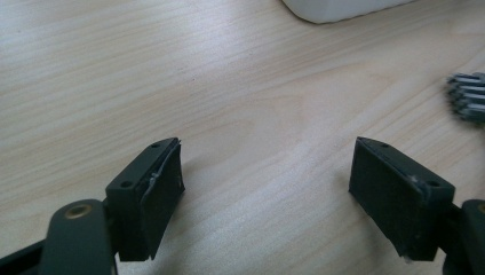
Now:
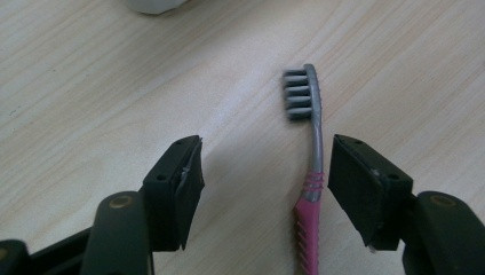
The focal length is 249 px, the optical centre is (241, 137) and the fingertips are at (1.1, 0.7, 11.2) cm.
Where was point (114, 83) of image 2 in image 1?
[275, 63]
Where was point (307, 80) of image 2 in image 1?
[482, 83]
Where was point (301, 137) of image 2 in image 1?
[476, 142]
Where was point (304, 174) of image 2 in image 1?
out of view
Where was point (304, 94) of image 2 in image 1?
[484, 94]
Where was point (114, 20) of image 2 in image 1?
[280, 23]
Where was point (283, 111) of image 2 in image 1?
[450, 113]
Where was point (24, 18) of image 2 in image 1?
[208, 13]
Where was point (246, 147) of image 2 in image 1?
[411, 139]
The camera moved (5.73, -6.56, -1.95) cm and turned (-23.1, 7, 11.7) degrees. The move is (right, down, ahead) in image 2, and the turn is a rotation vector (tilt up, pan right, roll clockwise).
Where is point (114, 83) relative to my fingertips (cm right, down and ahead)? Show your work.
Same point in image 1: (275, 63)
Lens distortion: small
Corrected for the turn = (275, 63) rotated by (23.1, -7, -11.7) degrees = (217, -72)
Shift in y = -72 - 83 = -155 px
Pixels from centre = -72 - 137 = -209 px
Depth = (focal length * move down - pixels from centre * move ahead) / shift = (249 * (-6.56) - (-209) * (-1.95)) / (-155) = (-1633.44 - 407.55) / (-155) = -2040.99 / (-155) = 13.2 cm
Right of the camera = (x - centre x) * depth / focal length = (114 - 241) * 13.2 / 249 = -6.7 cm
Down from the camera = (y - centre y) * depth / focal length = (83 - 137) * 13.2 / 249 = -2.9 cm
From the fingertips = (right, down, depth) - fingertips = (-6.7, -2.9, 13.2) - (1.1, 0.7, 11.2) = (-7.8, -3.6, 2.0) cm
Is that point where the fingertips would close? no
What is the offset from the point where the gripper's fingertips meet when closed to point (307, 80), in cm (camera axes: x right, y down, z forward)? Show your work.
Same point in image 1: (482, 83)
Lens distortion: small
Corrected for the turn = (482, 83) rotated by (23.1, -7, -11.7) degrees = (447, -80)
Shift in y = -80 - 80 = -160 px
Pixels from centre = -80 - 137 = -217 px
Depth = (focal length * move down - pixels from centre * move ahead) / shift = (249 * (-6.56) - (-217) * (-1.95)) / (-160) = (-1633.44 - 423.15) / (-160) = -2056.59 / (-160) = 12.9 cm
Right of the camera = (x - centre x) * depth / focal length = (307 - 241) * 12.9 / 249 = 3.4 cm
Down from the camera = (y - centre y) * depth / focal length = (80 - 137) * 12.9 / 249 = -3.0 cm
From the fingertips = (right, down, depth) - fingertips = (3.4, -3.0, 12.9) - (1.1, 0.7, 11.2) = (2.3, -3.7, 1.7) cm
Is that point where the fingertips would close? no
